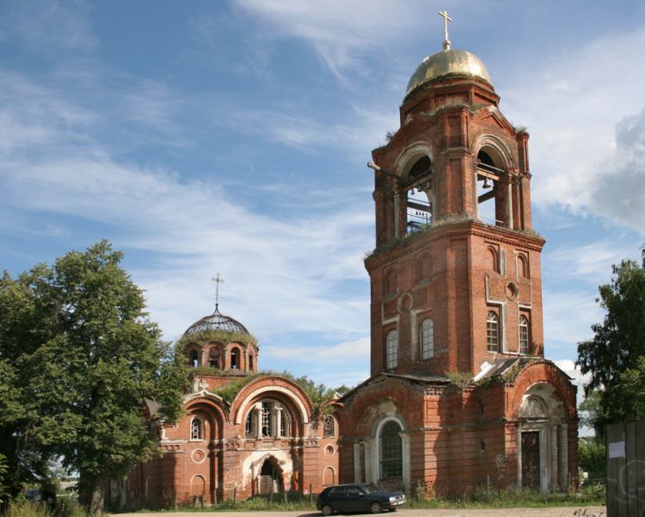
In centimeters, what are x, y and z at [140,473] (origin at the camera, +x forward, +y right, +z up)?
(4141, -993, -1174)

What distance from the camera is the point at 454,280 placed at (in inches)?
1275

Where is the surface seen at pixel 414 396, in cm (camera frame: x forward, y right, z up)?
(2998, 362, -544)

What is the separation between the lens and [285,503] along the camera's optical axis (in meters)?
33.8

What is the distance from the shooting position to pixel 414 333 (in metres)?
33.8

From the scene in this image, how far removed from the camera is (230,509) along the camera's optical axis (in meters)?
34.7

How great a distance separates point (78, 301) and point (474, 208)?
56.3ft

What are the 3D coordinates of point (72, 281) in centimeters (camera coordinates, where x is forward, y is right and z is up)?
(2848, -939, -87)

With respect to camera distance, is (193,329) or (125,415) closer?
(125,415)

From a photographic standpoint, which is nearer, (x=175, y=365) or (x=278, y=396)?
(x=175, y=365)

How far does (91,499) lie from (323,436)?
17.5 m

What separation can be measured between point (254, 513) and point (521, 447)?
35.7 ft

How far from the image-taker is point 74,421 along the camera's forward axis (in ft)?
86.7

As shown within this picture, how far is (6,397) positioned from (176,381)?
19.9 ft

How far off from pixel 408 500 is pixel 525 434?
5233 millimetres

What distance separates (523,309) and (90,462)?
1921cm

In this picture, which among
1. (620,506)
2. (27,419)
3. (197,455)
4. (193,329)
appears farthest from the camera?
(193,329)

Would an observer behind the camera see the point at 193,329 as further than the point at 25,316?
Yes

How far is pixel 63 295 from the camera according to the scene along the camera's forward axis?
28516 mm

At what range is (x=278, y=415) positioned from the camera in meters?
41.2

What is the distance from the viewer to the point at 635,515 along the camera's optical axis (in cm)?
1006

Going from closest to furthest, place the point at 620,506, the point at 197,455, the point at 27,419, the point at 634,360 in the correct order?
the point at 620,506, the point at 27,419, the point at 634,360, the point at 197,455

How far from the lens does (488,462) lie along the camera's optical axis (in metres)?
28.8
